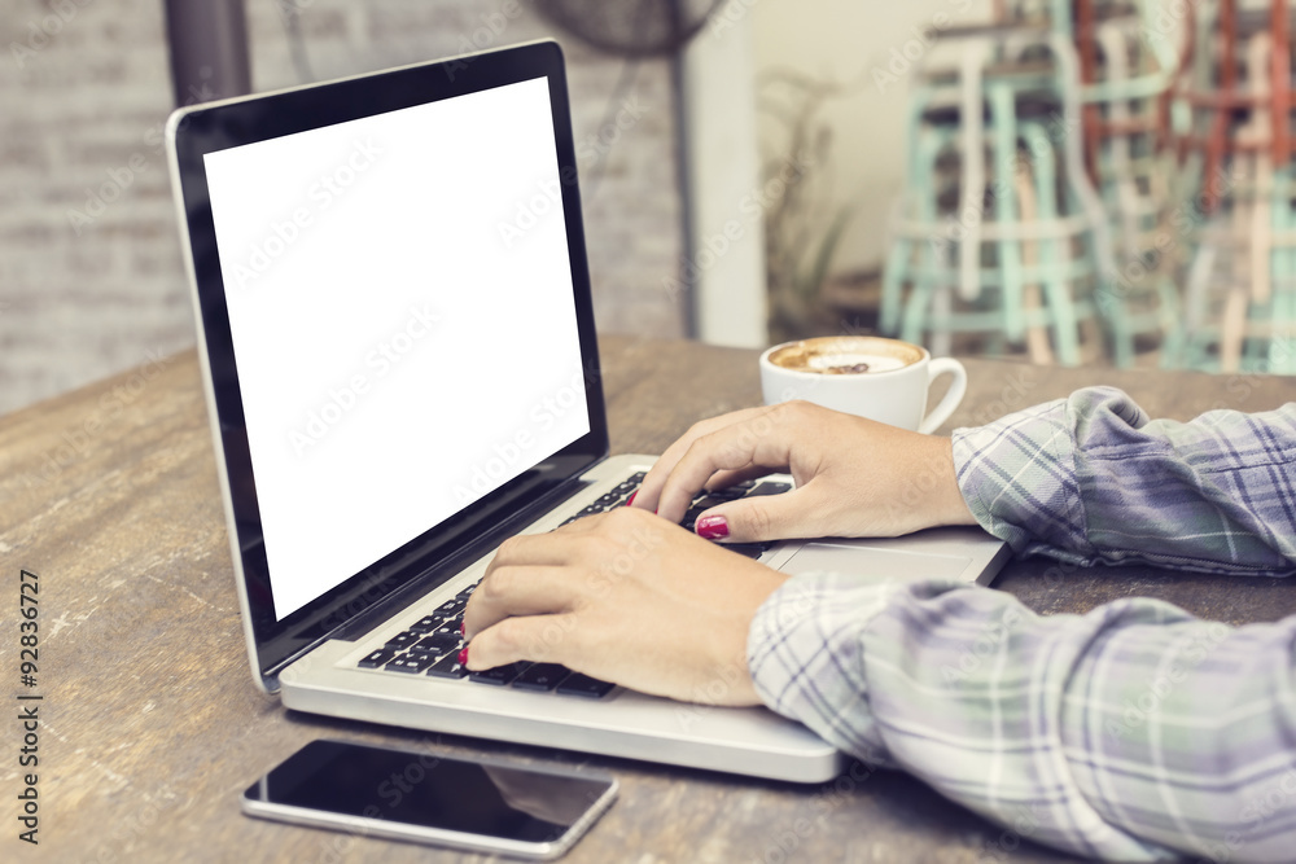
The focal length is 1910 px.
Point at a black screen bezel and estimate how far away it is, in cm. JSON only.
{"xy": [226, 368], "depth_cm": 70.7}
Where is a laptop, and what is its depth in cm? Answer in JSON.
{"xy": [433, 404], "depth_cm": 82.4}
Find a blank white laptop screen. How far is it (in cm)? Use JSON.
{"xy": [394, 323], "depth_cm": 79.8}
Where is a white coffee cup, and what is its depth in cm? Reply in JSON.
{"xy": [862, 377], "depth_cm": 91.8}
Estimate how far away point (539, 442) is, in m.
0.906
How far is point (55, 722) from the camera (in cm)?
73.3
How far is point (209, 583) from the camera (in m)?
0.853
